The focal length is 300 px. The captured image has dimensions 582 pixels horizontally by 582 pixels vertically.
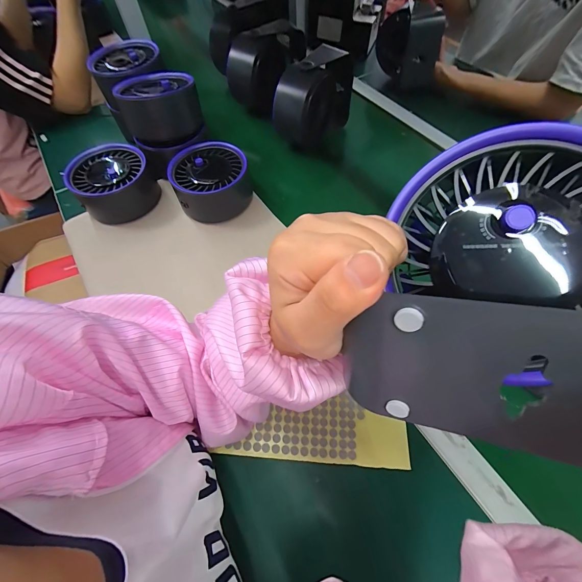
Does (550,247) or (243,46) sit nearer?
(550,247)

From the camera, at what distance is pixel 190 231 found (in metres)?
0.588

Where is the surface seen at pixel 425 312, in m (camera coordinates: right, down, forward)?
(0.050, 0.008, 0.111)

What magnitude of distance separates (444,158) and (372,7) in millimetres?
989

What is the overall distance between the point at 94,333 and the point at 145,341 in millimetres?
50

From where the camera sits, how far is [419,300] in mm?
110

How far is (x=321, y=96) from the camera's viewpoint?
0.586 metres

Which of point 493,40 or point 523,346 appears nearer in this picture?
point 523,346

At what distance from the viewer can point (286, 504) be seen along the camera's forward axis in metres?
0.344

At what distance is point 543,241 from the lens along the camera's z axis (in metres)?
0.159

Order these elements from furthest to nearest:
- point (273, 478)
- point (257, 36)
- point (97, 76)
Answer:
point (257, 36) > point (97, 76) > point (273, 478)

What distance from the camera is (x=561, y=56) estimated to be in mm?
607

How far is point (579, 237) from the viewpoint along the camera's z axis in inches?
6.06

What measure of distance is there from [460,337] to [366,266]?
4.6 cm

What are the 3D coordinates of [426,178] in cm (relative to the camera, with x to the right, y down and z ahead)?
(8.0, -6.7, 17.9)

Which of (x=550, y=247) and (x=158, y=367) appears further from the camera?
(x=158, y=367)

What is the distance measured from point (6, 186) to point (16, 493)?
113.4 centimetres

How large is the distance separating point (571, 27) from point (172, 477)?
3.274 feet

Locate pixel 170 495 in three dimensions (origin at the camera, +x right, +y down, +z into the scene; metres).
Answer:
(-0.086, 0.146, 0.215)

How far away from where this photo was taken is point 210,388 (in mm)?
298

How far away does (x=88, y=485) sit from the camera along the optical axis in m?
0.167

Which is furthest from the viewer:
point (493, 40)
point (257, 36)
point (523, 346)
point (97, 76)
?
point (493, 40)

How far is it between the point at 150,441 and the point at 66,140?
33.78 inches
